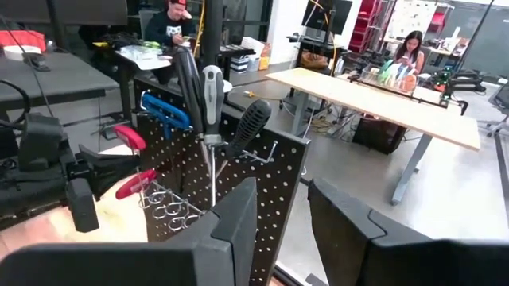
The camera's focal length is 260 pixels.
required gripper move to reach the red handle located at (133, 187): left: 22.4cm, down: 16.4cm and forward: 28.0cm
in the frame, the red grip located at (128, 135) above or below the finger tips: above
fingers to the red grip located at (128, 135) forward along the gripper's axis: 24.3cm
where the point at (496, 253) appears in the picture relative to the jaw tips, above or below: below
